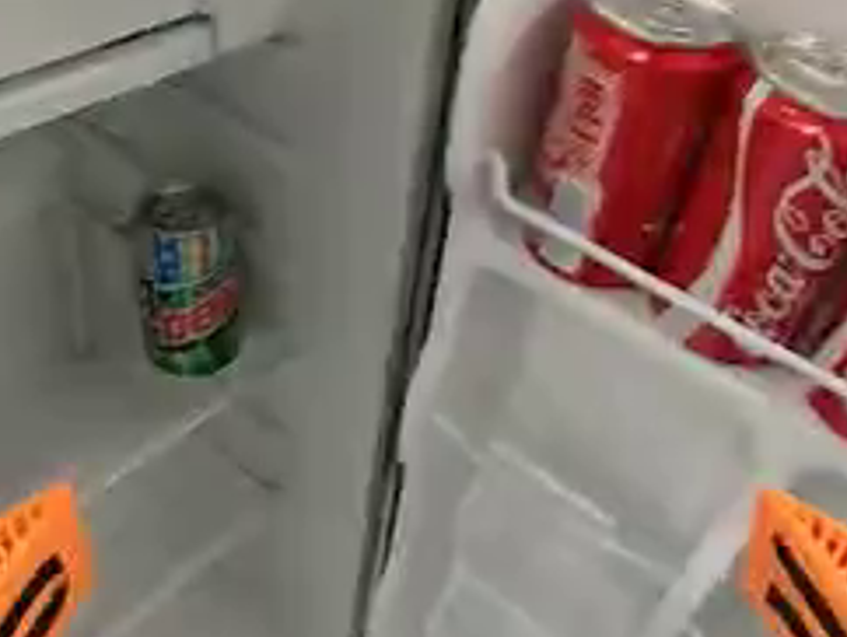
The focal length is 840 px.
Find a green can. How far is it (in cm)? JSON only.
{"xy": [187, 250], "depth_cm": 48.9}
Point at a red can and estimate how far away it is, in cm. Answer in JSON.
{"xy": [799, 169], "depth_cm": 24.8}
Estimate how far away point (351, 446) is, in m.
0.565
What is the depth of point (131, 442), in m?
0.524
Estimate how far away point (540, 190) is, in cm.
31.3
